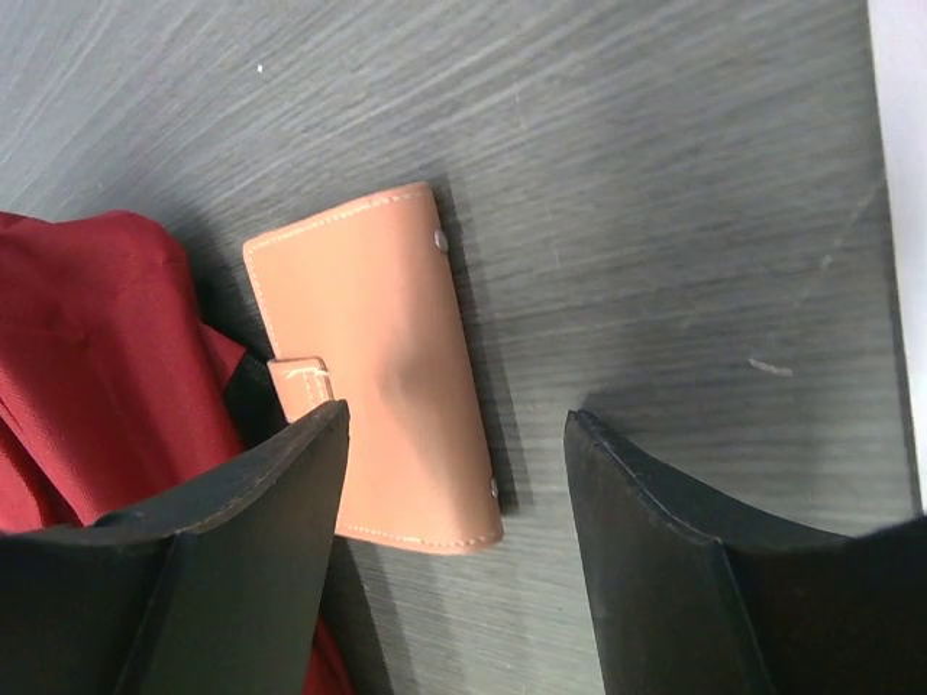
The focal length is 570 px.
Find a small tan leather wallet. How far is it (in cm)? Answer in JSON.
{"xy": [352, 283], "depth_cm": 16.0}
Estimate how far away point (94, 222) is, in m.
0.216
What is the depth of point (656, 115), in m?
0.120
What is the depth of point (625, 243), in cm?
13.2
